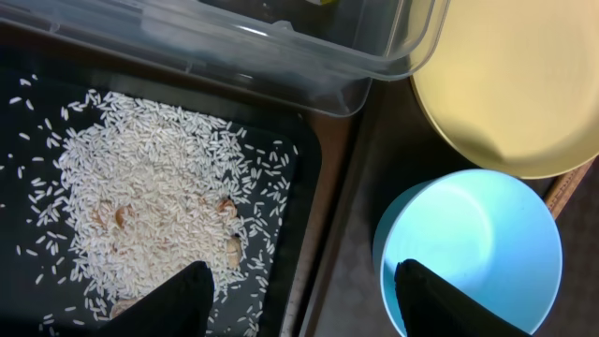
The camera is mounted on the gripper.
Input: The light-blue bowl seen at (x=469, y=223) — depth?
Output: 8.9 in
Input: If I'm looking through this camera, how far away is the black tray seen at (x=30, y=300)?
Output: 7.7 in
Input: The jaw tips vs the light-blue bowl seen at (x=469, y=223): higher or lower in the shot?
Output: lower
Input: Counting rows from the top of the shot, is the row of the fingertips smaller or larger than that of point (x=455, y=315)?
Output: smaller
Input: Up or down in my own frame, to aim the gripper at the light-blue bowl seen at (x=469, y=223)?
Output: down
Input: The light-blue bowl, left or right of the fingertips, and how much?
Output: right: 5.0 in
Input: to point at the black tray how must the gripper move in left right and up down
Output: left: 6.9 in and down: 3.5 in
